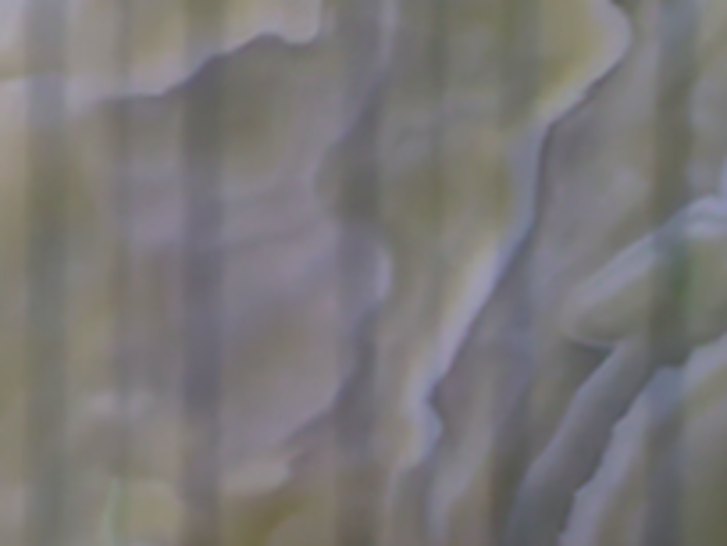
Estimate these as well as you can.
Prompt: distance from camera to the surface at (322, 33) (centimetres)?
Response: 41.0

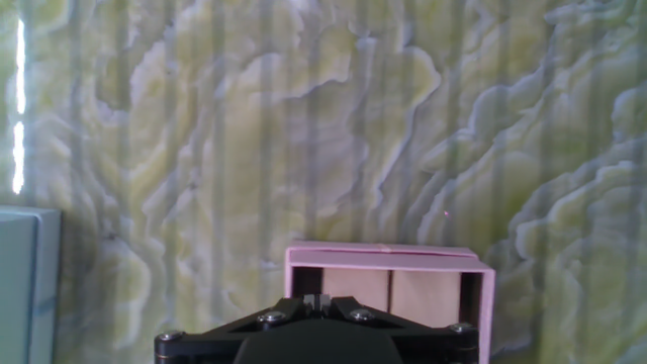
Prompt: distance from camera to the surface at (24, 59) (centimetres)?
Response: 38.3

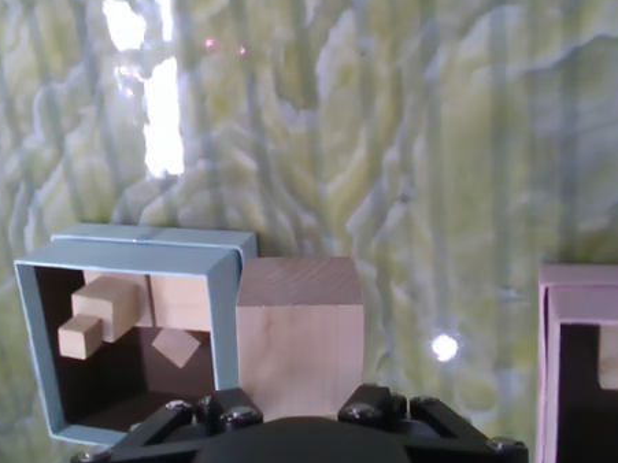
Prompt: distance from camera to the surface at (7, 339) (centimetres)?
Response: 56.2

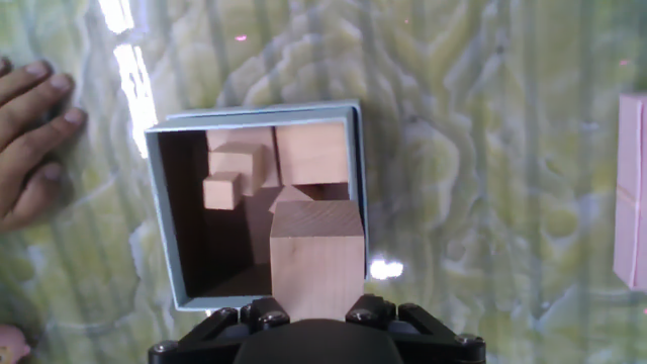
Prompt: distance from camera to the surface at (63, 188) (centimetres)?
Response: 42.8

